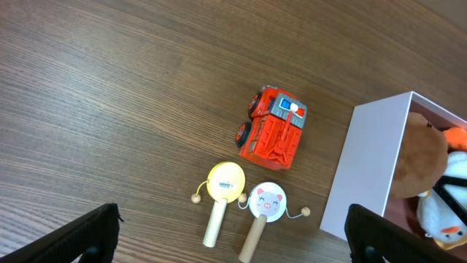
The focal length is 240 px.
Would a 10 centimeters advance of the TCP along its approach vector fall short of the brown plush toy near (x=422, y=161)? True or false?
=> True.
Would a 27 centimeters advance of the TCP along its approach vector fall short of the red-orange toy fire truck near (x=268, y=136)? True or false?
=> False.
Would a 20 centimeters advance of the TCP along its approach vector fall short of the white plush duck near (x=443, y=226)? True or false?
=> False.
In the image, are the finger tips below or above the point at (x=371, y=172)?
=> Below.
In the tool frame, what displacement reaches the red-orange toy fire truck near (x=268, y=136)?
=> Right by 36 millimeters, down by 40 millimeters, forward by 149 millimeters.
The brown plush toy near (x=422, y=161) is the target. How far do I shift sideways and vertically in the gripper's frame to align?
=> Right by 217 millimeters, down by 77 millimeters.
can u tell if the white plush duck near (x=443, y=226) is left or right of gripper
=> Right.
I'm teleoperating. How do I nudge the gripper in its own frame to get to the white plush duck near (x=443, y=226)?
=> Right by 276 millimeters, down by 175 millimeters, forward by 153 millimeters.
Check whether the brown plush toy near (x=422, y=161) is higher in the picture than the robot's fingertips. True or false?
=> True.
